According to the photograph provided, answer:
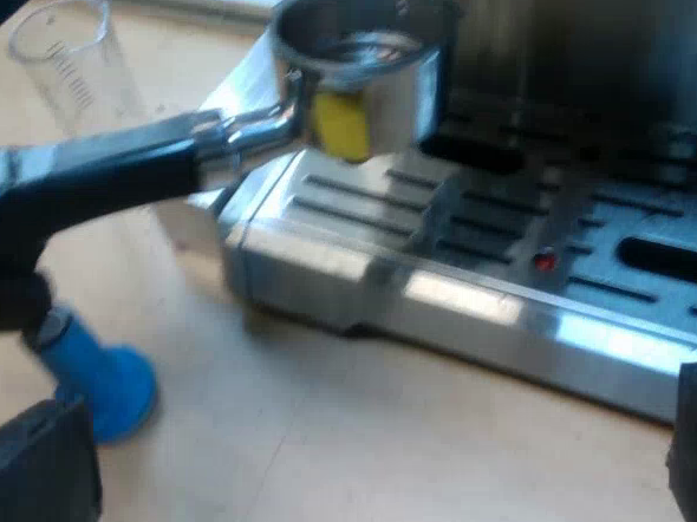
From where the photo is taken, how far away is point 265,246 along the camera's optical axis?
0.348 m

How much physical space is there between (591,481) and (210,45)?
1.331ft

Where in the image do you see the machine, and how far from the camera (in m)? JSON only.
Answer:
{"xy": [594, 72], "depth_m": 0.345}

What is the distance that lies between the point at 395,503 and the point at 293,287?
11.2 cm

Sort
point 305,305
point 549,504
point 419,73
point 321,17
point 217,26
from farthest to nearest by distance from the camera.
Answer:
1. point 217,26
2. point 305,305
3. point 549,504
4. point 321,17
5. point 419,73

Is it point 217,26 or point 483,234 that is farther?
point 217,26

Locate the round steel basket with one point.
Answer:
(364, 60)

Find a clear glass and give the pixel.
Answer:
(69, 54)

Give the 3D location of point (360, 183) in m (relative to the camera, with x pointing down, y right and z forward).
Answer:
(-0.038, 0.006, 0.357)

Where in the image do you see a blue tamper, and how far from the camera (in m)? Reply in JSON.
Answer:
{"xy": [98, 391], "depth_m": 0.339}

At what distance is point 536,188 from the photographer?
338 millimetres

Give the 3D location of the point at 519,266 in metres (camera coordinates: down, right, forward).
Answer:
(0.002, 0.075, 0.313)

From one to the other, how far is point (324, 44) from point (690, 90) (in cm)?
17.8

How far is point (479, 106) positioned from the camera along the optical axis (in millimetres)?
378

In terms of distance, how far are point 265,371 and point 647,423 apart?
182mm

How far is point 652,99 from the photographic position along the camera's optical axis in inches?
13.43

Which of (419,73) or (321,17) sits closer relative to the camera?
(419,73)

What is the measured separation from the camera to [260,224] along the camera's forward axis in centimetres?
35.1

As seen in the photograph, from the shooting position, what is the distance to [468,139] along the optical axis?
366 mm

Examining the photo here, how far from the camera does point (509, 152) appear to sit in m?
0.356

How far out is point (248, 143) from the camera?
24.1 centimetres
